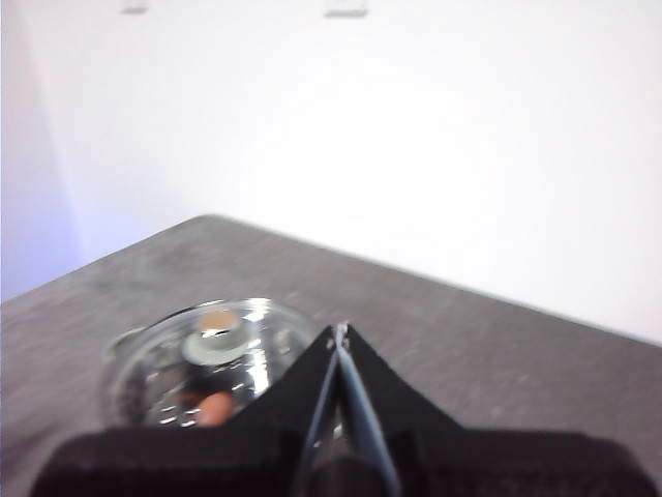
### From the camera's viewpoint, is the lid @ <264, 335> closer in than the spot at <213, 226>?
yes

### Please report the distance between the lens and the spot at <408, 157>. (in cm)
84.5 centimeters

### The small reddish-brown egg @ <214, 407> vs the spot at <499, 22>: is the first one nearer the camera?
yes

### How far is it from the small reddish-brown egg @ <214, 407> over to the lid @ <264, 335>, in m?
0.101 meters

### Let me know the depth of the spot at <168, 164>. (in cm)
118.7 centimeters

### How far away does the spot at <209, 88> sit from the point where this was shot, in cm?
101.5 centimeters

